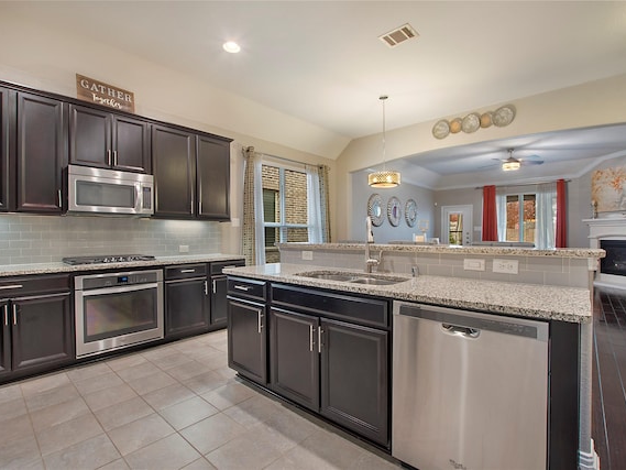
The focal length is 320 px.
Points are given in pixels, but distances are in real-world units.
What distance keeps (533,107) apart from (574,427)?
436 centimetres

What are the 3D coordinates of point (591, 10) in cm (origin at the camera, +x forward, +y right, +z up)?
(273, 231, 187)

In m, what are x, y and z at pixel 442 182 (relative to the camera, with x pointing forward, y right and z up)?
(10.32, 4.11, 1.68)

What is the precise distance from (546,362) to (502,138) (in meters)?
4.18

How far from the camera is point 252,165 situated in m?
4.80

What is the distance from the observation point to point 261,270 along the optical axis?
8.63 ft

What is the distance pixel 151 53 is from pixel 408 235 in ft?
24.9

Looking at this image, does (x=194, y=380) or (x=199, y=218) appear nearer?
(x=194, y=380)

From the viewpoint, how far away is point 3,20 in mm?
2584

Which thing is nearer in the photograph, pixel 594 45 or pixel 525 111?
pixel 594 45

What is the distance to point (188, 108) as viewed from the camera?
13.3 feet

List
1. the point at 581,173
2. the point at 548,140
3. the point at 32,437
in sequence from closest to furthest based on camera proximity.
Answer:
the point at 32,437, the point at 548,140, the point at 581,173

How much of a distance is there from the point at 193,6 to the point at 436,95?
3156 millimetres

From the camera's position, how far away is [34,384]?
8.35 ft

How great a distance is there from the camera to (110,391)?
2.46 meters

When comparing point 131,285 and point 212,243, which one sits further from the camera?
point 212,243

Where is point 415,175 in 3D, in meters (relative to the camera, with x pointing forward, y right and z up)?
(8.99, 2.83, 1.65)

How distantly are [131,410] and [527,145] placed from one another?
7517 millimetres

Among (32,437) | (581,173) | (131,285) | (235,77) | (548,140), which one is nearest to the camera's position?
(32,437)

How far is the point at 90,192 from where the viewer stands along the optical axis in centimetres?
303

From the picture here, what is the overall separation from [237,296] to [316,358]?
2.86 ft

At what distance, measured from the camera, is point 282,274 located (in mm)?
2333

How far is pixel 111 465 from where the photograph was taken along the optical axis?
5.55 ft
